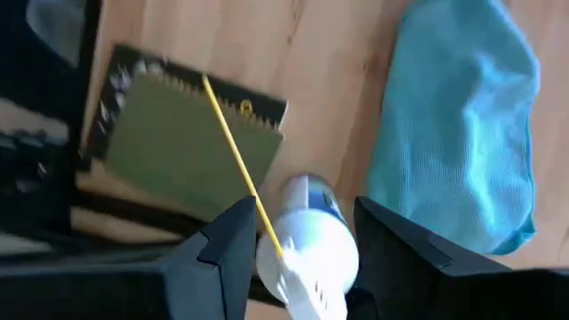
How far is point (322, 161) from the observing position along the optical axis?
0.33m

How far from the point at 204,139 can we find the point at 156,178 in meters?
0.07

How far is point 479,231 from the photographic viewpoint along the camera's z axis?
30.7cm

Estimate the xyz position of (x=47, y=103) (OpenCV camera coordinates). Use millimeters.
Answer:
(-294, -72, 354)

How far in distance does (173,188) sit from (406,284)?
11.67 inches

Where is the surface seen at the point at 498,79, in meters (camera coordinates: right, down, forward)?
(0.203, -0.078, 0.272)

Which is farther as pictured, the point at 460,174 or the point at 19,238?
the point at 19,238

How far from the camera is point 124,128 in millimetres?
326

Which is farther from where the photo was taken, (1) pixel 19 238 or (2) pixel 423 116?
(1) pixel 19 238

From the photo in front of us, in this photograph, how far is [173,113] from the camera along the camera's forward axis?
318 mm

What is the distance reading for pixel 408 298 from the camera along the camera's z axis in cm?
6.9

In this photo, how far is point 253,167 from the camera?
1.030 ft

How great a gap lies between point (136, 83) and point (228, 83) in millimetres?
104

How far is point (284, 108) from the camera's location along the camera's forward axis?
0.32 m

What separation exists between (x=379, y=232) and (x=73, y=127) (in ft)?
1.31

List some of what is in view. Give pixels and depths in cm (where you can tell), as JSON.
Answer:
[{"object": "white spray bottle", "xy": [306, 244]}, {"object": "dark olive-green book", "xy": [192, 141], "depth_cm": 31.7}]

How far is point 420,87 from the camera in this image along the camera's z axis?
292mm
